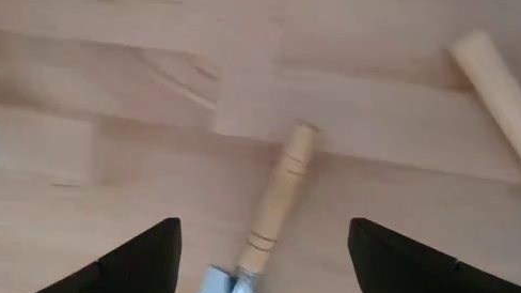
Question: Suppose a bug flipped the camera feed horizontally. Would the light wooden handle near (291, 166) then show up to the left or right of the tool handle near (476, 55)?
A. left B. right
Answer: B

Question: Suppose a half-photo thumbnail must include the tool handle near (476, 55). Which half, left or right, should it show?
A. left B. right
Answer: B

